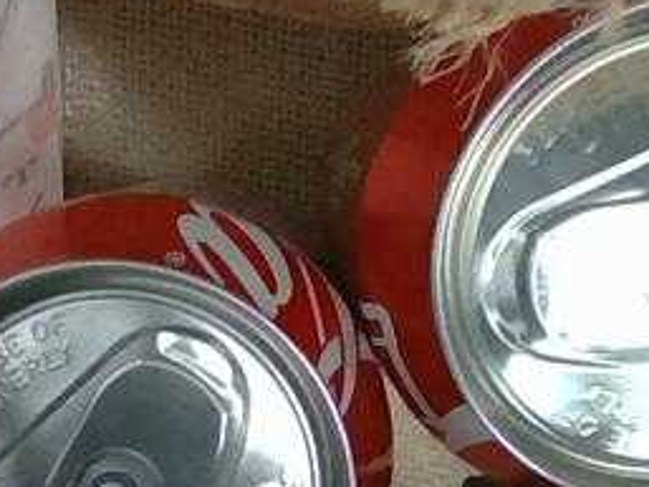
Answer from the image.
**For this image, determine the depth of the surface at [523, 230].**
about 10.6 cm

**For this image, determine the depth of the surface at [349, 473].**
about 10.7 cm

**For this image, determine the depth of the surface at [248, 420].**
about 10.5 cm

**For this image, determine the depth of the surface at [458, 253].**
about 10.6 cm

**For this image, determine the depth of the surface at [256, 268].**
about 11.0 cm

